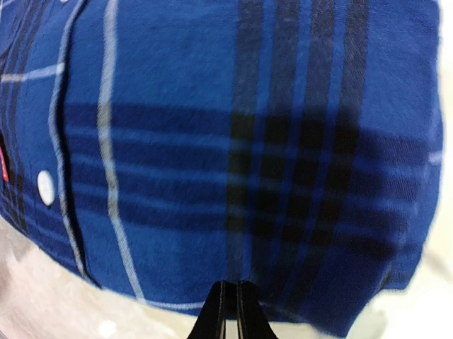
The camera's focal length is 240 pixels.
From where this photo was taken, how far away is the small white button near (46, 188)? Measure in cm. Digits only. 7.2
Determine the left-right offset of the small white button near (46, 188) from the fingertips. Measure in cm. left by 6.8
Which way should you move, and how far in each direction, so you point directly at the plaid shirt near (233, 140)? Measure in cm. right by 0.0, up by 6.7
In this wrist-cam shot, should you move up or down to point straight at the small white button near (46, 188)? up
